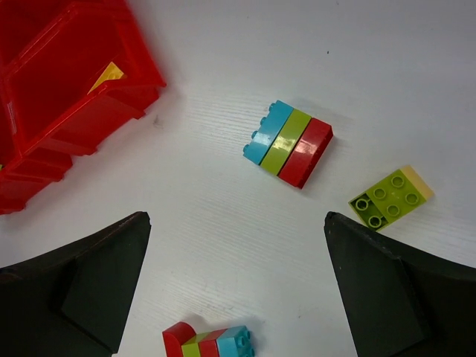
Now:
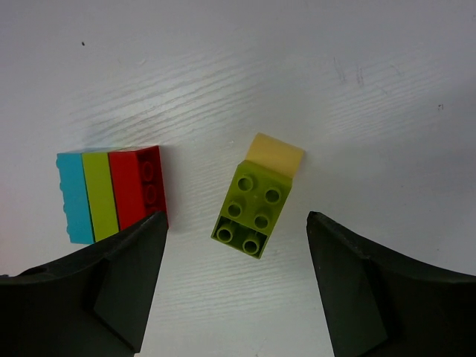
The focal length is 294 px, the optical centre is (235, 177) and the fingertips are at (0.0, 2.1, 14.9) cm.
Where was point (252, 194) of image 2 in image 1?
[398, 190]
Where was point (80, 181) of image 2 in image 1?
[278, 125]
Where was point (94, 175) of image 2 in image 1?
[292, 126]
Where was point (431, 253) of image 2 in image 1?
out of view
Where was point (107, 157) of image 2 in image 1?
[309, 119]
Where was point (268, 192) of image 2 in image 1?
[410, 194]
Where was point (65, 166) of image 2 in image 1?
[276, 109]
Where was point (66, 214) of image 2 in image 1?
[252, 139]
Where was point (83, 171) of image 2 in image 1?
[286, 120]
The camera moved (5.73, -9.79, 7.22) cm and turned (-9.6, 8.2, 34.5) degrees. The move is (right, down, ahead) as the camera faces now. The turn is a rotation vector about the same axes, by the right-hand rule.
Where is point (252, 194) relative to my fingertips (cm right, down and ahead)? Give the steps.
Same point in image 1: (398, 190)
Lens distortion: small
With the camera's turn undone = (398, 190) rotated by (9.6, -8.2, -34.5) degrees = (319, 64)
Disparity in y = 64 - 194 = -130 px
Pixels from centre = 64 - 177 = -113 px
Depth = (focal length × move down - pixels from centre × move ahead) / disparity = (294 × (-9.79) - (-113) × 7.22) / (-130) = (-2878.26 - (-815.86)) / (-130) = -2062.4 / (-130) = 15.9 cm
Right of the camera = (x - centre x) × depth / focal length = (252 - 235) × 15.9 / 294 = 0.9 cm
Down from the camera = (y - centre y) × depth / focal length = (194 - 177) × 15.9 / 294 = 0.9 cm
Offset = (right, down, depth) - fingertips = (0.9, 0.9, 15.9) - (0.0, 2.1, 14.9) = (0.9, -1.2, 1.0) cm
Between the fingers? maybe
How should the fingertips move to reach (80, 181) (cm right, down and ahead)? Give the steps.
Same point in image 1: (278, 125)
Lens distortion: small
With the camera's turn undone = (278, 125) rotated by (9.6, -8.2, -34.5) degrees = (186, 72)
Disparity in y = 72 - 181 = -109 px
Pixels from centre = 72 - 177 = -105 px
Depth = (focal length × move down - pixels from centre × move ahead) / disparity = (294 × (-9.79) - (-105) × 7.22) / (-109) = (-2878.26 - (-758.1)) / (-109) = -2120.16 / (-109) = 19.5 cm
Right of the camera = (x - centre x) × depth / focal length = (80 - 235) × 19.5 / 294 = -10.3 cm
Down from the camera = (y - centre y) × depth / focal length = (181 - 177) × 19.5 / 294 = 0.3 cm
Offset = (right, down, depth) - fingertips = (-10.3, 0.3, 19.5) - (0.0, 2.1, 14.9) = (-10.3, -1.8, 4.6) cm
Between the fingers? no
